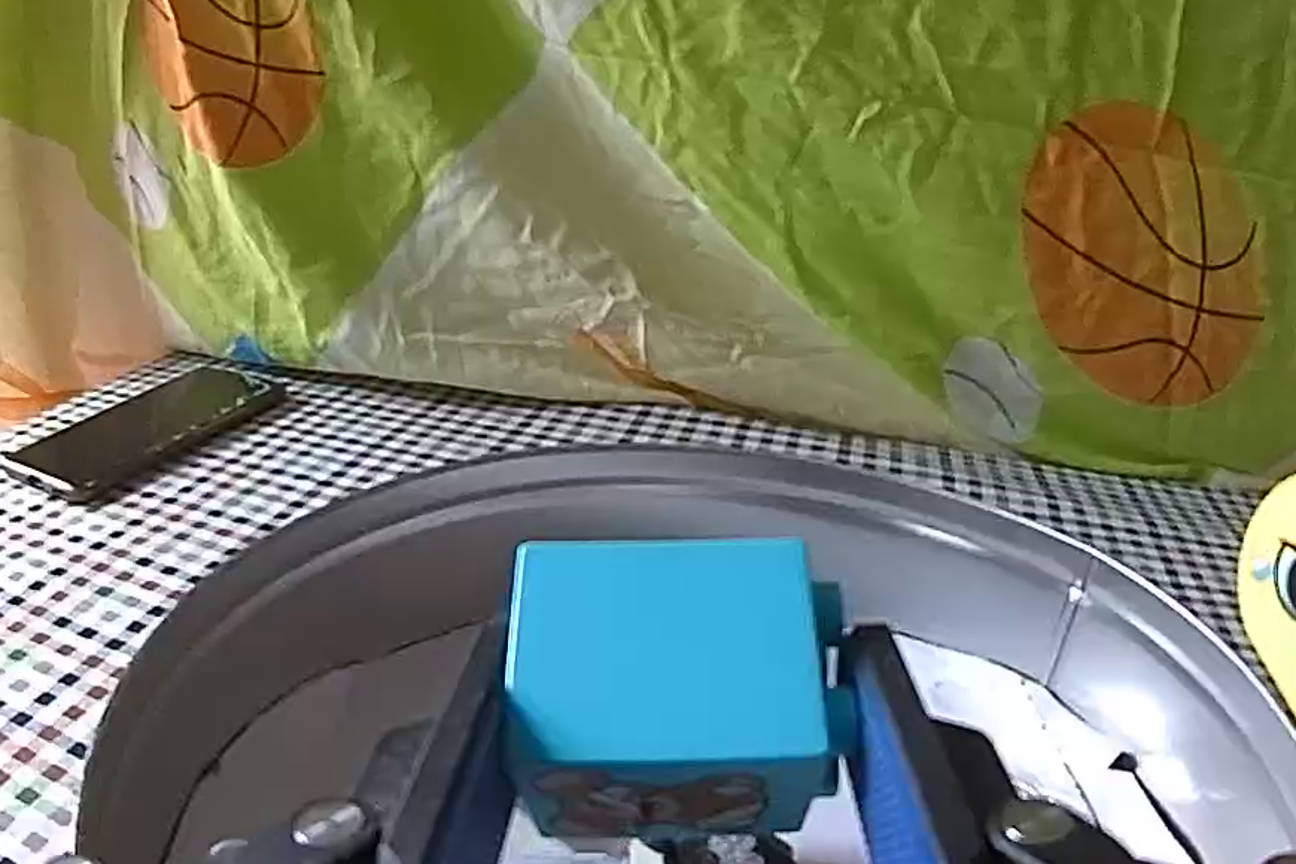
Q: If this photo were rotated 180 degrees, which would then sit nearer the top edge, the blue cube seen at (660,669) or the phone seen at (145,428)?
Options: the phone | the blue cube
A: the blue cube
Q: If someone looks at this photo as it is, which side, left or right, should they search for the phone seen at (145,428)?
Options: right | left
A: left
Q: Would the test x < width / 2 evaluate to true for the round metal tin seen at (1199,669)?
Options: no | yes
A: no
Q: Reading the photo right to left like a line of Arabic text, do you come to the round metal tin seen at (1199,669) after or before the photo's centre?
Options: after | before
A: before
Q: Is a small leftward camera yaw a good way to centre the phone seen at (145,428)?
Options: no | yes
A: yes
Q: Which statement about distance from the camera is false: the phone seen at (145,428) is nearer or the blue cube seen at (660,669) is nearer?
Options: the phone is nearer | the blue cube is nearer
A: the phone is nearer
